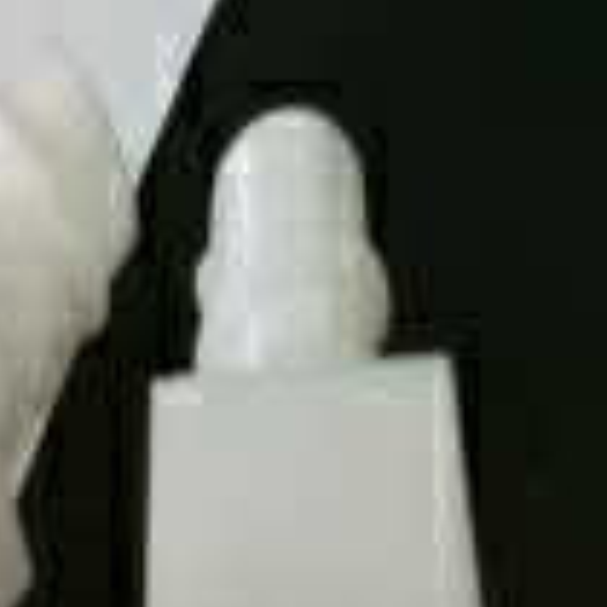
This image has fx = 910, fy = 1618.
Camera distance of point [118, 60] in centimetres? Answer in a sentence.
I'd say 14.6 cm.
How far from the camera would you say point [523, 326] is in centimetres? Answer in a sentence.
That's 13.0 cm.
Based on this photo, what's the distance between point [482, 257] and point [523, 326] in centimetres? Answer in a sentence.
That's roughly 0.8 cm.
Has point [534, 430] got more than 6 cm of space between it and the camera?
Yep
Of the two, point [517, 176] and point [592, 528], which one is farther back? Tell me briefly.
Farther: point [517, 176]
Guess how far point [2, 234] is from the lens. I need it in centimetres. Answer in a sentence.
I'd say 10.4 cm.
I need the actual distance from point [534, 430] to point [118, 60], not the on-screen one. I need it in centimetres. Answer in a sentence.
It's about 7.2 cm.
